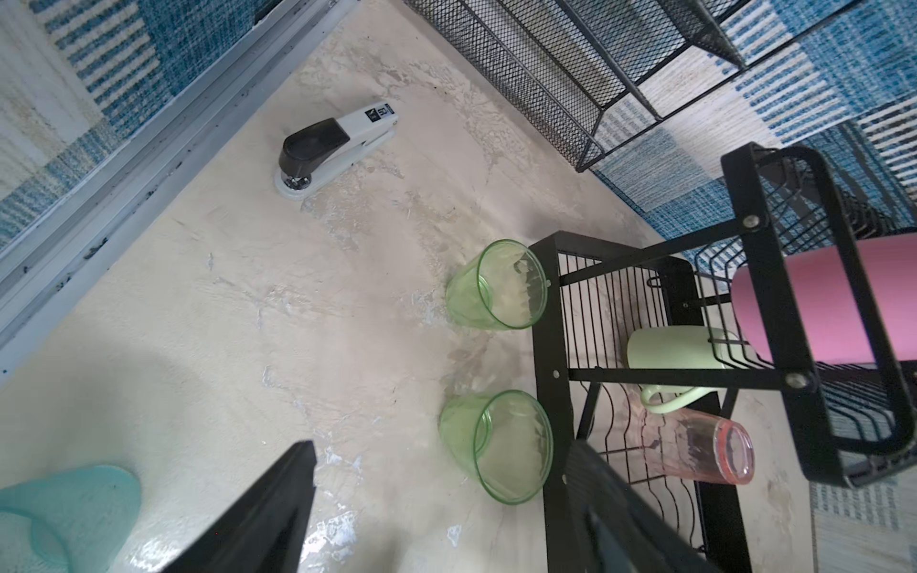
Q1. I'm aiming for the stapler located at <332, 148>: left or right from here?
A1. Left

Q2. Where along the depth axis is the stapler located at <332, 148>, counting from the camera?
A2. About 30.0 cm

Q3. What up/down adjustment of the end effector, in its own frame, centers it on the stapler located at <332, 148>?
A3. Up 5.4 cm

